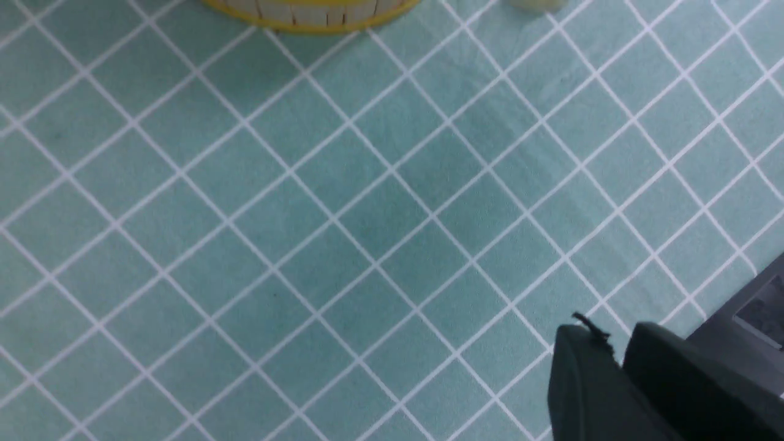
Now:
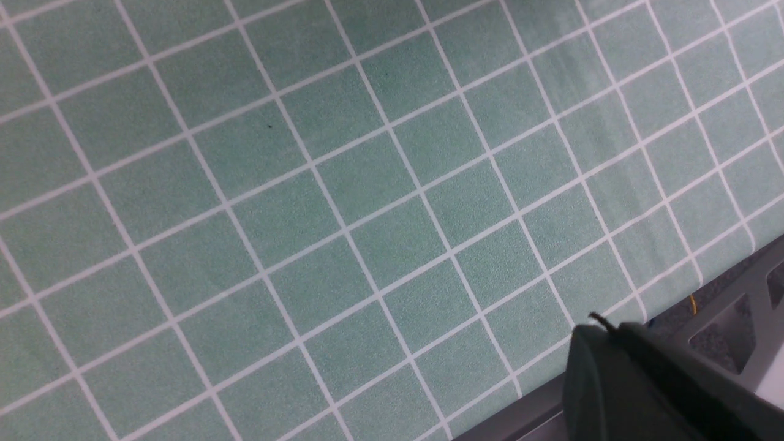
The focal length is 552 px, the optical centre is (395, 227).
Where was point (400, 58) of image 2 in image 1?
[374, 203]
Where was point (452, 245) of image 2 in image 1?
[456, 347]
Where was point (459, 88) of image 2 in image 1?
[431, 213]
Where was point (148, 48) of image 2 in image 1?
[167, 262]
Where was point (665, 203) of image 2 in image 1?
[654, 257]
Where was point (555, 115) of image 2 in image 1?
[527, 208]
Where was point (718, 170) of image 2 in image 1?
[704, 210]
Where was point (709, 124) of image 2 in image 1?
[687, 169]
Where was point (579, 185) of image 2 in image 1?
[564, 264]
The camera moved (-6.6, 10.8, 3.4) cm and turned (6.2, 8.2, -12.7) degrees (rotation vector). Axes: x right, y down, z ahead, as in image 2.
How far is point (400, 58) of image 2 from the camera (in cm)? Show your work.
Match in image 1: (374, 203)
Lens distortion: small
Without the rotation = (374, 203) rotated by (-6.2, -8.2, 12.7) degrees = (294, 250)
Disparity in y = 250 - 58 = 192 px
Pixels from centre = 250 - 227 = 23 px
Depth = (focal length * move down - pixels from centre * move ahead) / disparity = (552 * 10.8 - 23 * 3.4) / 192 = (5961.6 - 78.2) / 192 = 5883.4 / 192 = 30.6 cm
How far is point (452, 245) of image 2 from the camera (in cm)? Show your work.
Match in image 1: (456, 347)
Lens distortion: small
Without the rotation = (456, 347) rotated by (-6.2, -8.2, 12.7) degrees = (343, 413)
Disparity in y = 413 - 245 = 168 px
Pixels from centre = 413 - 227 = 186 px
Depth = (focal length * move down - pixels from centre * move ahead) / disparity = (552 * 10.8 - 186 * 3.4) / 168 = (5961.6 - 632.4) / 168 = 5329.2 / 168 = 31.7 cm
